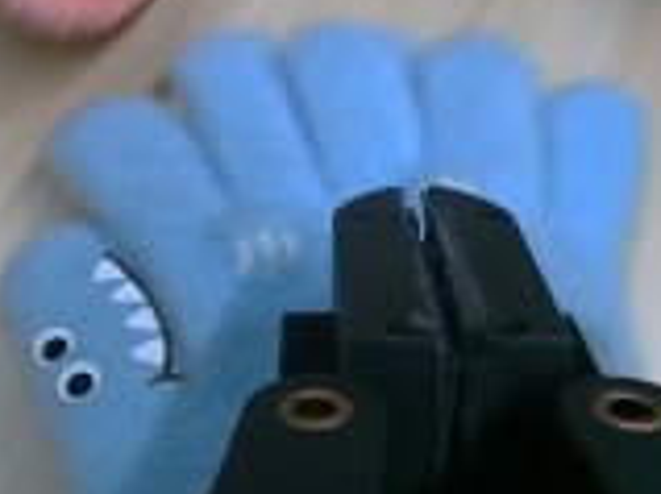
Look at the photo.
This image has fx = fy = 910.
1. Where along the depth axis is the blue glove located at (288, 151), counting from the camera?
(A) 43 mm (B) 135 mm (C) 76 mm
(B)
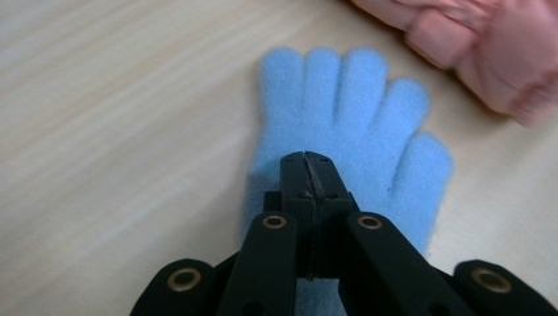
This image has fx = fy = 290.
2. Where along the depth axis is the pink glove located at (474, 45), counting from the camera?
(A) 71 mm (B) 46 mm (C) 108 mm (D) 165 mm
(C)
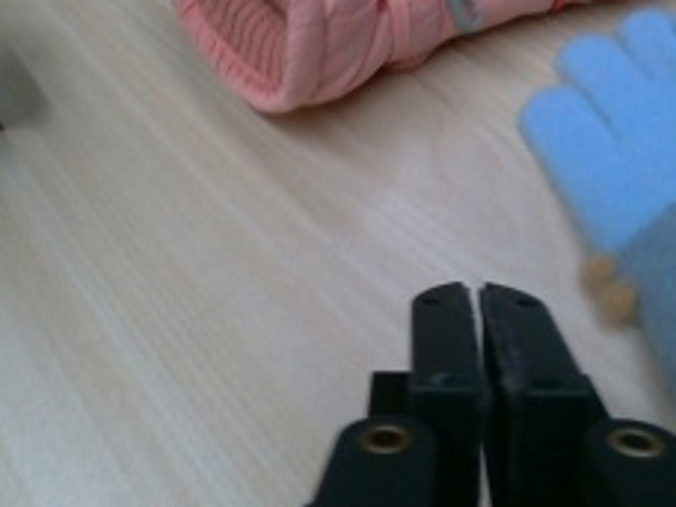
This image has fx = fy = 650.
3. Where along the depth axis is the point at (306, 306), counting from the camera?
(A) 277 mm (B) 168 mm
(B)
